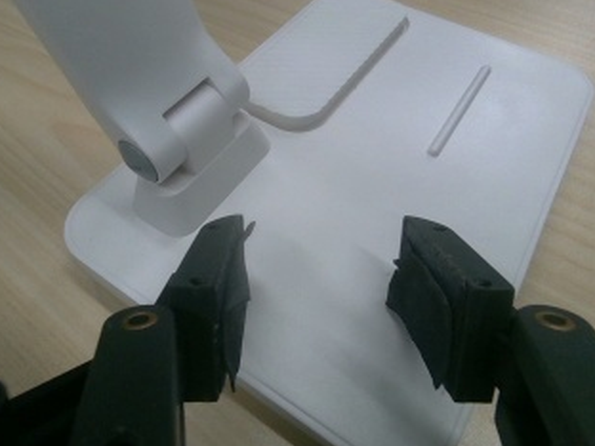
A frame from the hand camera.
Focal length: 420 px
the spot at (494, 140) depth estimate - 14.4 centimeters
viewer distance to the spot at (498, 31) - 20.8 centimeters
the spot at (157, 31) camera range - 9.9 centimeters
